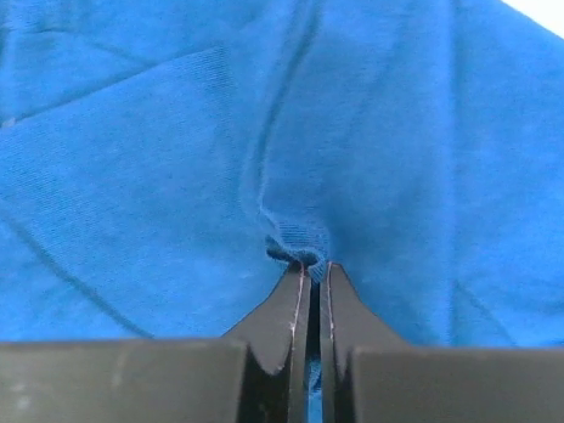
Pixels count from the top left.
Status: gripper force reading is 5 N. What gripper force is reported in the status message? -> The reported gripper force is 5 N.
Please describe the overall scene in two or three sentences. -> A close-up view shows a blue fabric item with several folds and creases filling most of the frame. At the bottom, the two dark jaws of a gripper meet at the cloth, and a bunched fold of it lies at their tips. A small pale area is visible in the upper right corner.
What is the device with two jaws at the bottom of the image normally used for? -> Gripping and holding objects.
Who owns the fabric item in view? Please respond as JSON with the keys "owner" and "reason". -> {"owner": null, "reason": "The photo does not show who owns the fabric item."}
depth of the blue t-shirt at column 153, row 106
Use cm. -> 14.9
